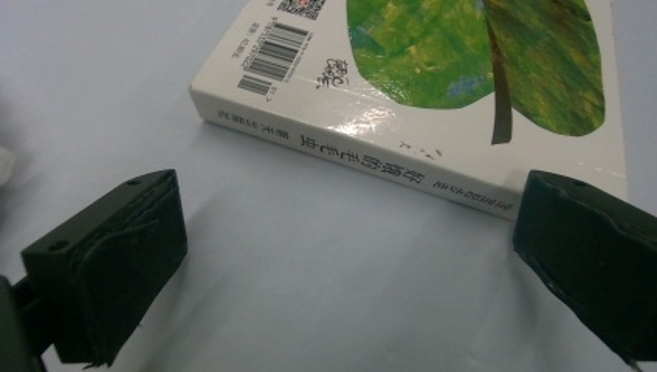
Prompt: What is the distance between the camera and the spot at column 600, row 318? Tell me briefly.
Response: 6.4 cm.

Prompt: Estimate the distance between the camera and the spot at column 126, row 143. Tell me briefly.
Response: Approximately 11.0 cm.

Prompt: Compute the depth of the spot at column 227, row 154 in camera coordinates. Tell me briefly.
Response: Estimated at 11.1 cm.

